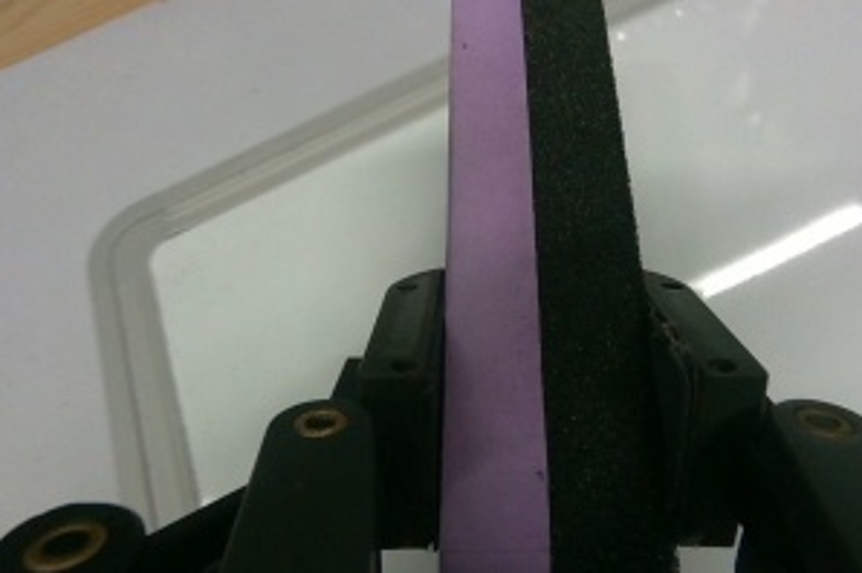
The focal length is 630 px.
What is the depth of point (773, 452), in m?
0.065
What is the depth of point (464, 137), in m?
0.090
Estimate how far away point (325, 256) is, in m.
0.166
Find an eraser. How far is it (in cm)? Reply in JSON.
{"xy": [498, 169], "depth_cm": 8.7}
